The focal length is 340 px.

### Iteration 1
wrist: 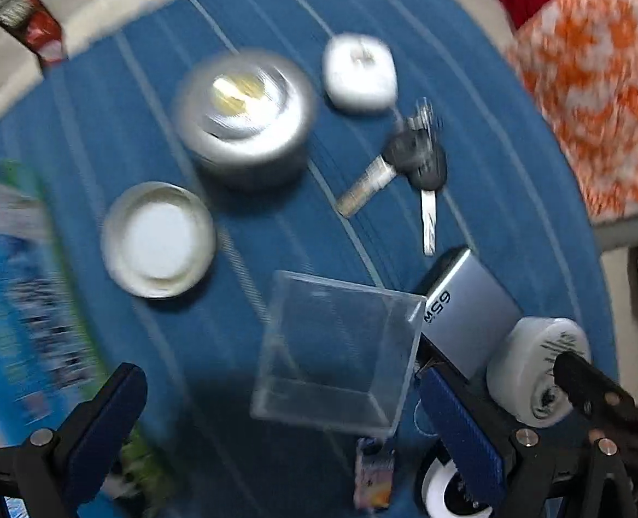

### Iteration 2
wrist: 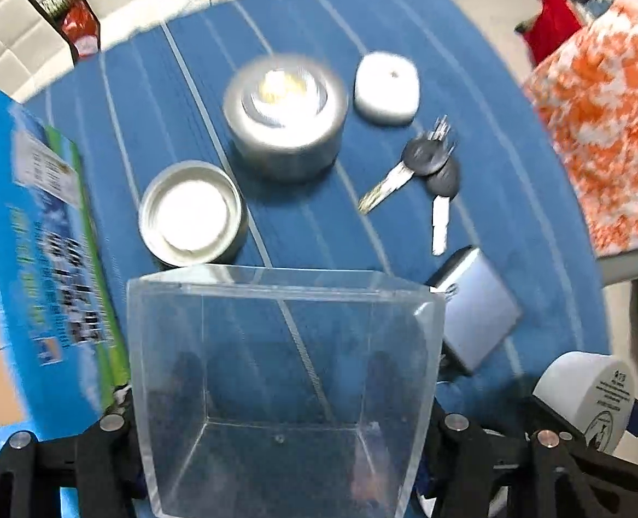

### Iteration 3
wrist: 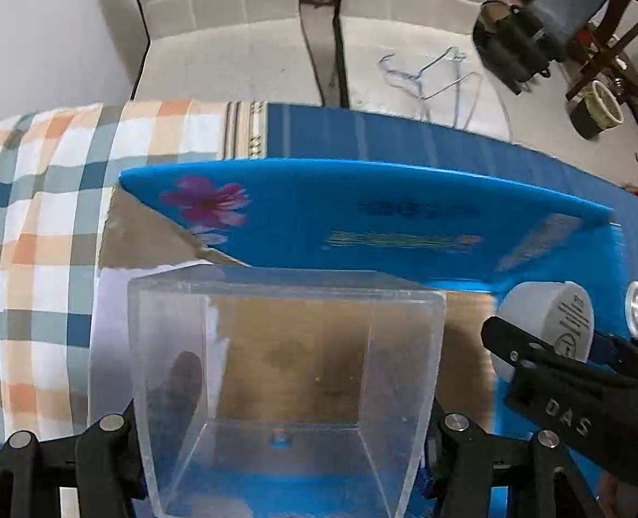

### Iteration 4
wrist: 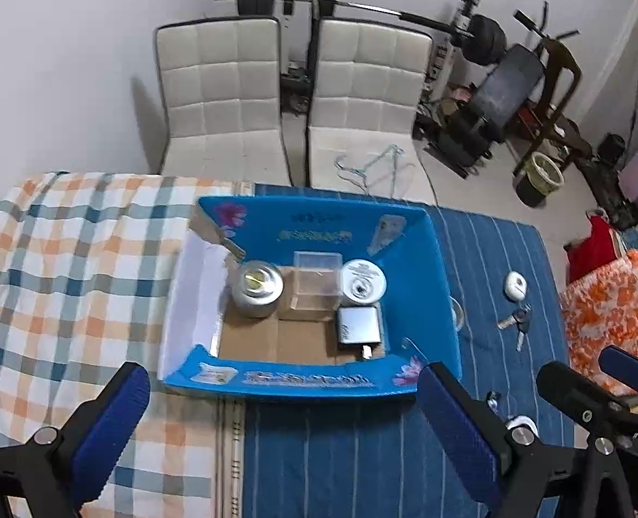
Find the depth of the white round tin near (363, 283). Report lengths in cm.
46.8 cm
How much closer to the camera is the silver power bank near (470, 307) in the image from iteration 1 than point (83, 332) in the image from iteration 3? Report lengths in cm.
6.0 cm
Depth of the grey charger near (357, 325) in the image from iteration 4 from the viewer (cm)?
44.4 cm
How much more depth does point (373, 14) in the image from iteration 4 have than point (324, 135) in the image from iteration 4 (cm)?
43.5 cm
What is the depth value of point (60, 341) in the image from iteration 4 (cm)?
39.1 cm
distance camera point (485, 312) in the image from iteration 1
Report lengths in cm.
16.3 cm
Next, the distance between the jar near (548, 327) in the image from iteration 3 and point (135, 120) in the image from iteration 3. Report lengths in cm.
36.0 cm
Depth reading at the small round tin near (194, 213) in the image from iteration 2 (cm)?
19.6 cm
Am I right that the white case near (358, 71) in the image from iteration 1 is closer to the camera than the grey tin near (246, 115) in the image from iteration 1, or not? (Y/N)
N
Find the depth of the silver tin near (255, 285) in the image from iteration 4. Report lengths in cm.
42.7 cm
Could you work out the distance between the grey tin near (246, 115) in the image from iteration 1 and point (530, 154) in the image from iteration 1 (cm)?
18.0 cm
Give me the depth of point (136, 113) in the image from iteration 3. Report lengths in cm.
26.9 cm
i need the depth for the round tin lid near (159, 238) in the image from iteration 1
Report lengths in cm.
16.1 cm
